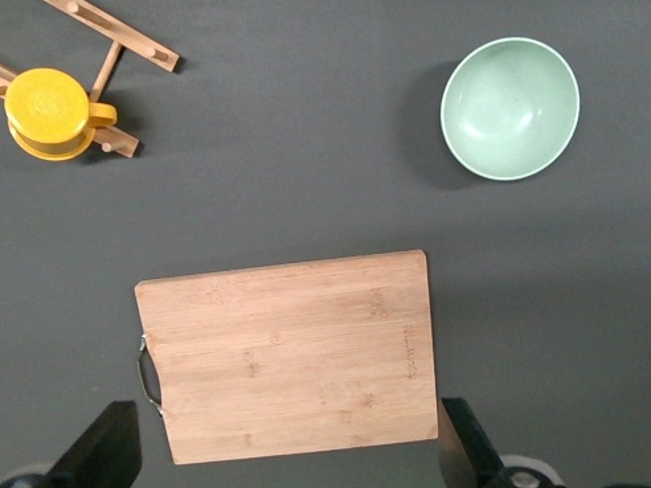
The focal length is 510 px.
Q: Is distance camera to pixel [641, 29] smaller than 40 centimetres?
A: No
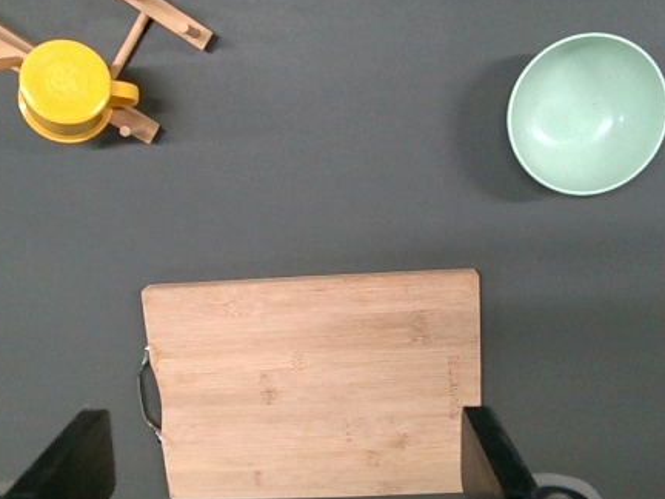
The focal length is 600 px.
Q: Is distance camera to pixel [507, 291] smaller than 40 centimetres?
A: No
